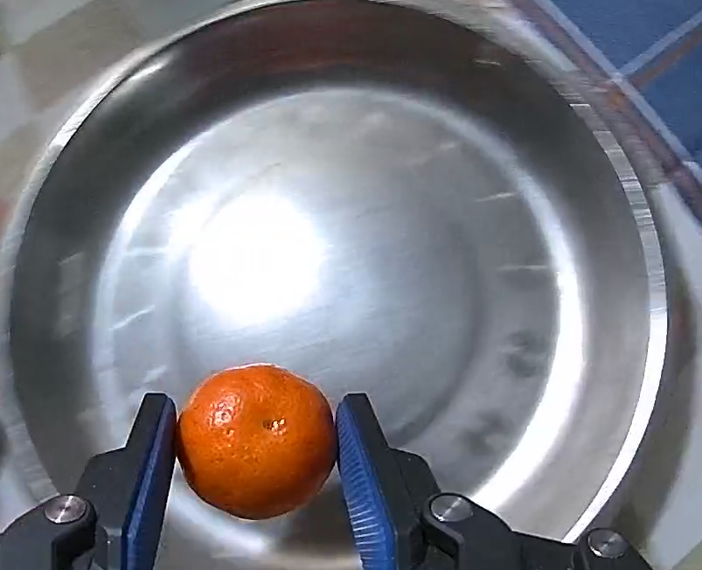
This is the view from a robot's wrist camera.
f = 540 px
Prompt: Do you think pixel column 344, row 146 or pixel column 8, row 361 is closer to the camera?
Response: Pixel column 8, row 361.

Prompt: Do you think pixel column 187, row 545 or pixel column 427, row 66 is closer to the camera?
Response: Pixel column 187, row 545.

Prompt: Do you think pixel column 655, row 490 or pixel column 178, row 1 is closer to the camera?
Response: Pixel column 655, row 490.

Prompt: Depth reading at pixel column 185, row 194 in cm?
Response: About 20.2 centimetres from the camera.

